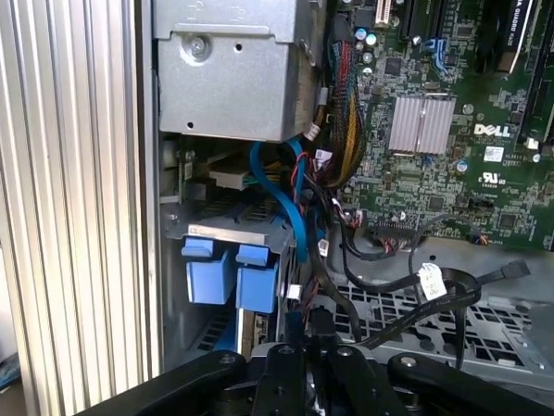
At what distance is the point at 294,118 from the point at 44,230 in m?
0.36

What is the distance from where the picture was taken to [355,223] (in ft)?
1.05

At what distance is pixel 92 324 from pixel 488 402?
0.46 m

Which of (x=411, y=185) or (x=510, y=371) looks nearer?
(x=510, y=371)

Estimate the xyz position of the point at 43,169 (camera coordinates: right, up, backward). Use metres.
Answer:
(-0.253, 0.042, -0.391)

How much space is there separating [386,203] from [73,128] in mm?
317

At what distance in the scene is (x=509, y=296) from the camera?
0.32 meters

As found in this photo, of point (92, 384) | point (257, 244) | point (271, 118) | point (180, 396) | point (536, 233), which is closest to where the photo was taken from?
point (180, 396)

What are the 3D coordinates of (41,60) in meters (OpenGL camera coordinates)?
(-0.234, 0.146, -0.360)

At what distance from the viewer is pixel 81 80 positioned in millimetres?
357

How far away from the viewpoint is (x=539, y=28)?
0.25 m

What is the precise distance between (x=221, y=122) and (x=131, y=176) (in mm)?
237

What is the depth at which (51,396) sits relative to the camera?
483 mm

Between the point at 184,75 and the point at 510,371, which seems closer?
the point at 184,75

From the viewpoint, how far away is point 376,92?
0.944 ft

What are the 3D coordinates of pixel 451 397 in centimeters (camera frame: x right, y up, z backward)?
(4.3, -4.6, -8.8)

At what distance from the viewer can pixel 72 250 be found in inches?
16.38

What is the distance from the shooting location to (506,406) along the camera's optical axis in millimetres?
81

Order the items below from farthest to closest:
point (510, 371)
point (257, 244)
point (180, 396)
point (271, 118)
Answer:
point (510, 371), point (257, 244), point (271, 118), point (180, 396)

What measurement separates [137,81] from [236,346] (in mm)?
162

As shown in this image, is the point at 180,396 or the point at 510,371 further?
the point at 510,371

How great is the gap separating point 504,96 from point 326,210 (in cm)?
16.4

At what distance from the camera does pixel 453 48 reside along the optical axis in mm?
273
